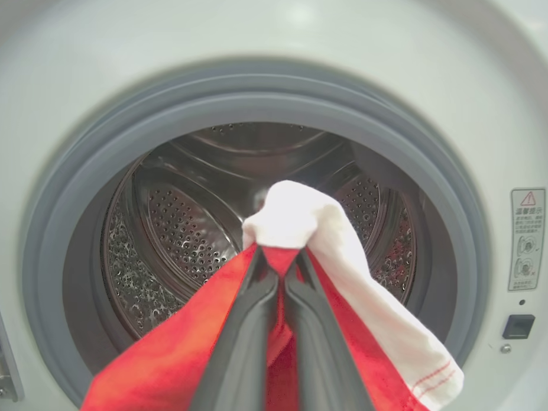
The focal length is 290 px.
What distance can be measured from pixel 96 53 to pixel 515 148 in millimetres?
228

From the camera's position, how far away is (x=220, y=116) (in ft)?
0.493

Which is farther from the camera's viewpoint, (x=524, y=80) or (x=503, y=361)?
(x=503, y=361)

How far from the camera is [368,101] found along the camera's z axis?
144 millimetres

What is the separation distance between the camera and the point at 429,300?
203 mm

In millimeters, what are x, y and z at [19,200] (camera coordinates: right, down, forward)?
(-135, -3, 154)

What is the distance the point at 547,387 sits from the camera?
0.192 metres

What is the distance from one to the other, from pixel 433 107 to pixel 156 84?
0.464 ft

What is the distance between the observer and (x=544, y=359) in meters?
0.193

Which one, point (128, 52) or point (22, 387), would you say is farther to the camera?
point (22, 387)

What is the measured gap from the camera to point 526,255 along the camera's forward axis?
0.586ft

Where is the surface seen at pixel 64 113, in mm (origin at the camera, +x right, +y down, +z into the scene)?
(-104, -45, 146)

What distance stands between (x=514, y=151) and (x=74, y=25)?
238 millimetres

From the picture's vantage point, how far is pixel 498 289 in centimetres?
18.5

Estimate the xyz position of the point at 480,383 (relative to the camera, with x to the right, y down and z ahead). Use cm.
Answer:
(16.0, 13.9, 20.6)

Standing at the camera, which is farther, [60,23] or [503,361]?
[503,361]

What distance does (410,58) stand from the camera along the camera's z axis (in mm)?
141

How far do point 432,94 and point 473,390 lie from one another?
225 millimetres

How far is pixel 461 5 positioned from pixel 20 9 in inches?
8.06

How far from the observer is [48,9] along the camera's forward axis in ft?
0.435

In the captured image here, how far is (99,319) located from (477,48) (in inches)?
11.91
